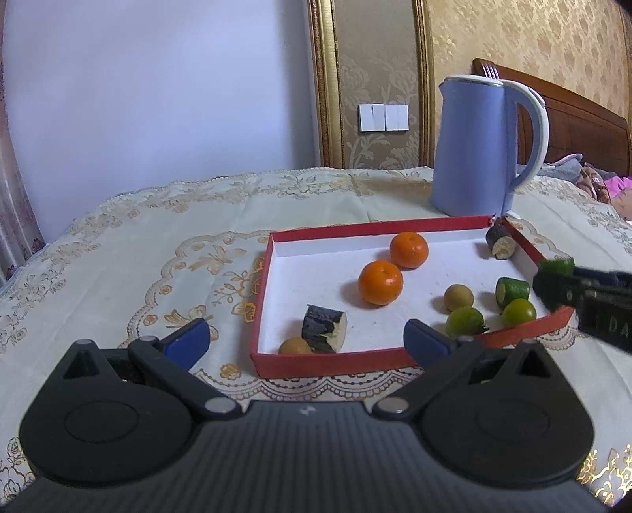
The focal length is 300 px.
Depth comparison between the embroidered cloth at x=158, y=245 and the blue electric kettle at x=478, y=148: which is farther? The embroidered cloth.
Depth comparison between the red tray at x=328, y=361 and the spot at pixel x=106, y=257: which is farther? The spot at pixel x=106, y=257.
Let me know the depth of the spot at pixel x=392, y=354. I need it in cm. 20.4 cm.
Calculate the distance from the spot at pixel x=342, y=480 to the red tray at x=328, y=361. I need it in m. 0.172 m.
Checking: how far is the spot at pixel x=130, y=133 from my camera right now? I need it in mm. 966 mm.
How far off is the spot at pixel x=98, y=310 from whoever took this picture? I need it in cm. 30.1 cm.
